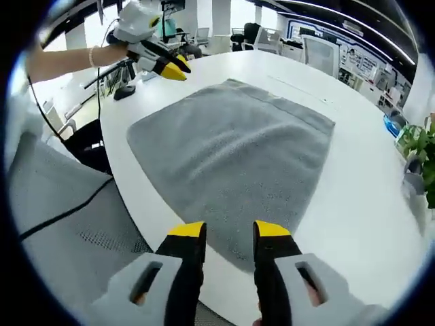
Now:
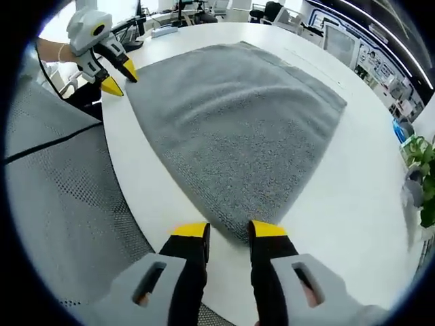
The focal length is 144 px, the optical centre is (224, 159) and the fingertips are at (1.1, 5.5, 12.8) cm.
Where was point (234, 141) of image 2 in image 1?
[236, 192]
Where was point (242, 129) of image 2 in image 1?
[242, 179]
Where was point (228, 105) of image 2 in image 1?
[227, 159]
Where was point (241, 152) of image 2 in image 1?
[244, 200]
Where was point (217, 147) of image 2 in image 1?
[223, 199]
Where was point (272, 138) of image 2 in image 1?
[270, 183]
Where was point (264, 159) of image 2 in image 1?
[264, 203]
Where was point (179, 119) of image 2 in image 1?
[187, 178]
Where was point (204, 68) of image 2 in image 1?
[199, 118]
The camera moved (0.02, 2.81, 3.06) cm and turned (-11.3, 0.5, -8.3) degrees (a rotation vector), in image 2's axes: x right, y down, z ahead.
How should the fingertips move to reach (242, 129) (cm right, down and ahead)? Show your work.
Match in image 1: (242, 179)
Lens distortion: small
Without the rotation = (242, 179) rotated by (11.3, -0.5, 8.3) degrees = (240, 153)
Disparity in y = 153 − 129 = 24 px
Pixels from centre = 153 − 159 = -6 px
Depth = (focal length × move down − pixels from centre × move ahead) / disparity = (144 × 2.81 − (-6) × 3.06) / 24 = (404.64 − (-18.36)) / 24 = 423 / 24 = 17.6 cm
Right of the camera = (x − centre x) × depth / focal length = (242 − 224) × 17.6 / 144 = 2.2 cm
Down from the camera = (y − centre y) × depth / focal length = (129 − 159) × 17.6 / 144 = -3.7 cm
From the fingertips = (right, down, depth) − fingertips = (2.2, -3.7, 17.6) − (1.1, 5.5, 12.8) = (1.1, -9.2, 4.8) cm
Between the fingers? no
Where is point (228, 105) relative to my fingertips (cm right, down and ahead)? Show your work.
Match in image 1: (227, 159)
Lens distortion: too large to triangulate
Estimated depth ≈ 18.2 cm
Right of the camera ≈ 0.4 cm
Down from the camera ≈ -7.1 cm
From the fingertips = (right, down, depth) − fingertips = (0.4, -7.1, 18.2) − (1.1, 5.5, 12.8) = (-0.7, -12.6, 5.4) cm
Between the fingers? no
